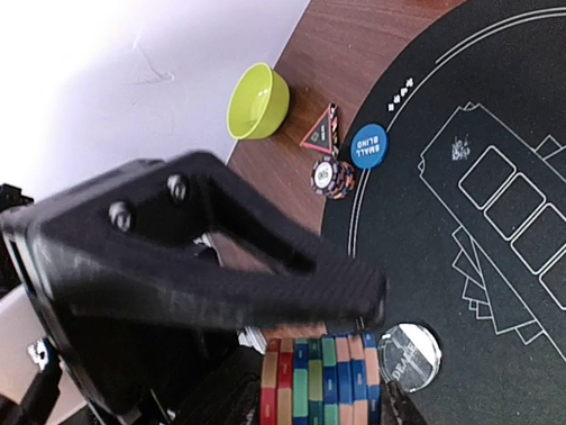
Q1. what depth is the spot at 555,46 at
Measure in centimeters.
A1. 23.5 centimeters

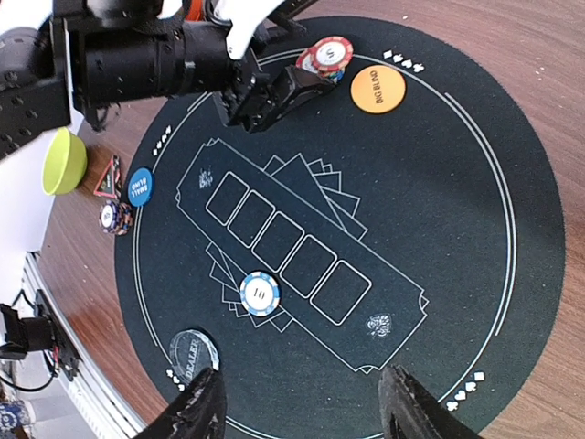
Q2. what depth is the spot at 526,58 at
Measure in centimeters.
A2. 20.5 centimeters

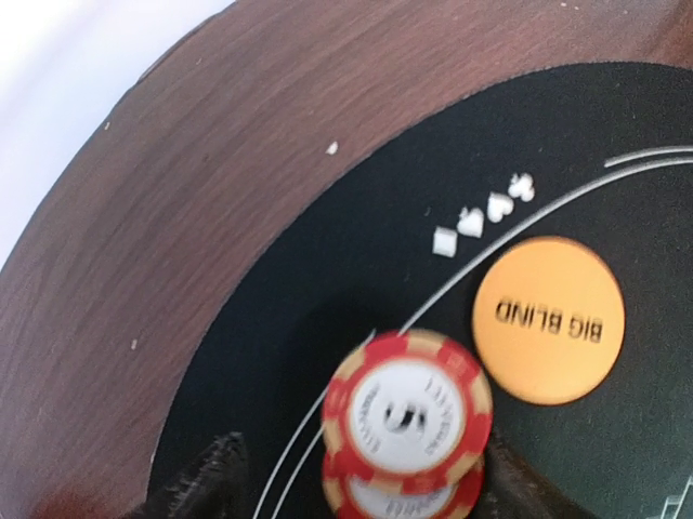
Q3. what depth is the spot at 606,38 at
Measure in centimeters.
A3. 11.8 centimeters

